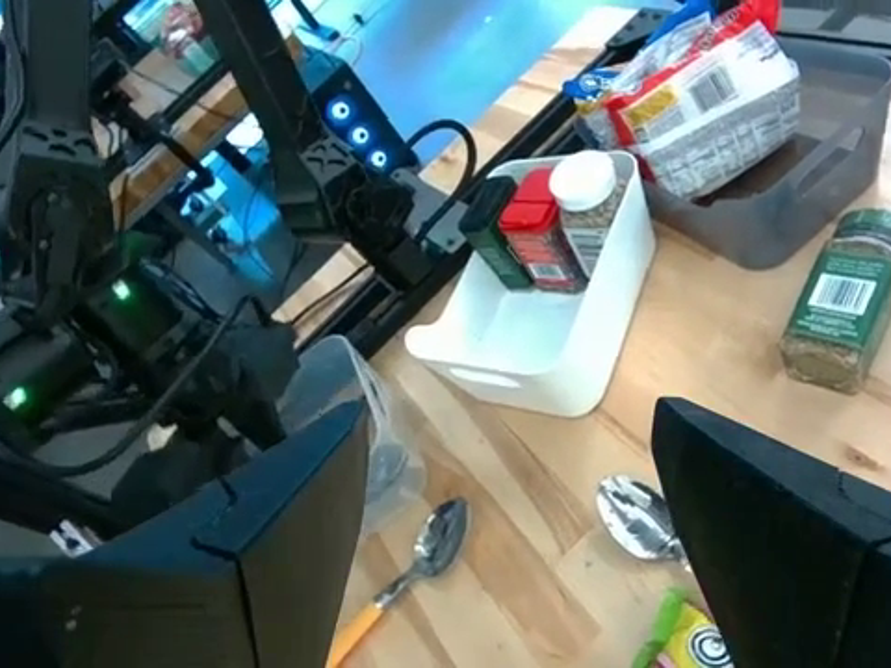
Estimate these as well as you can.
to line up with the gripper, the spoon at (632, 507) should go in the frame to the left.
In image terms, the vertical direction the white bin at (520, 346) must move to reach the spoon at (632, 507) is down.
